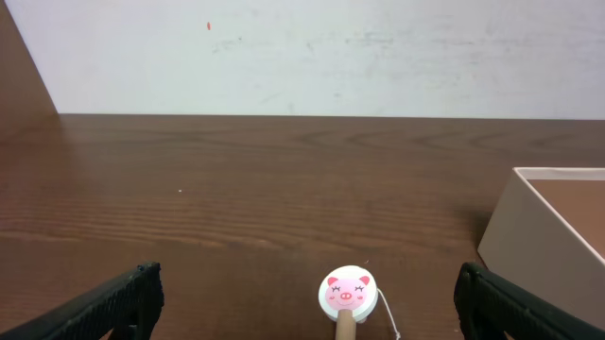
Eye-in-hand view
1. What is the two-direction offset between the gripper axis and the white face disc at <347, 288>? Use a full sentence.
The alignment correction needed for the white face disc at <347, 288> in the gripper's own frame is 3.6 cm right and 12.9 cm down.
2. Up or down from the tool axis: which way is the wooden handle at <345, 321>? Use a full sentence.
To aim directly at the wooden handle at <345, 321>, the end effector must shift, in its own frame, down.
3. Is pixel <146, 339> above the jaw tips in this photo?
No.
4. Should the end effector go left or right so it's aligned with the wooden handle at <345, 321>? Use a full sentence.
Relative to the end effector, the wooden handle at <345, 321> falls on the right.
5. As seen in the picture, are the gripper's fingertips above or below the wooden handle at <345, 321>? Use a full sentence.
In the picture, the gripper's fingertips are above the wooden handle at <345, 321>.
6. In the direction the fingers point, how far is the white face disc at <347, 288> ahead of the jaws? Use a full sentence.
Along where the gripper points, the separation between its tips and the white face disc at <347, 288> is 11.6 cm.
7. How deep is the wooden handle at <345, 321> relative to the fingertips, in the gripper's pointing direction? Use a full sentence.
The forward distance from the fingertips along the tool axis to the wooden handle at <345, 321> is 8.7 cm.
